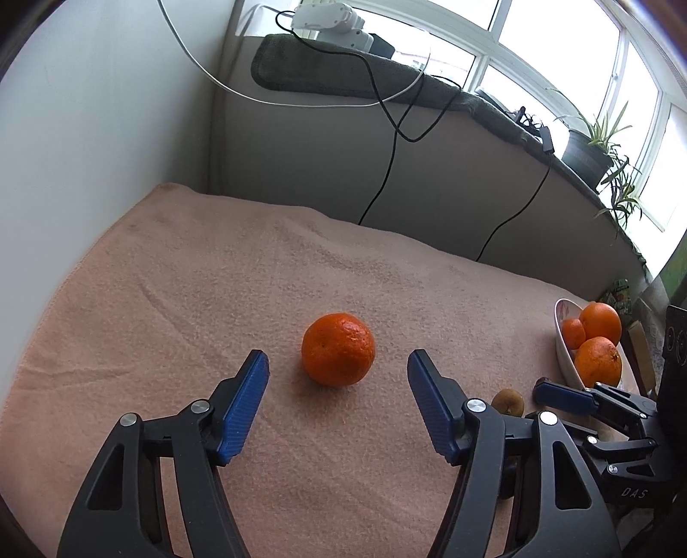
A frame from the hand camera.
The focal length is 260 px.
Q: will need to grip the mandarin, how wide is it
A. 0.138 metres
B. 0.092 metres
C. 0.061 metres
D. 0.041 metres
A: D
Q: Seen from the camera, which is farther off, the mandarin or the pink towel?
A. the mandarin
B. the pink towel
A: B
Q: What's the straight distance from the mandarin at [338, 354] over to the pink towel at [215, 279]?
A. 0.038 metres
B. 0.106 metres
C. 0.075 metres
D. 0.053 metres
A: B
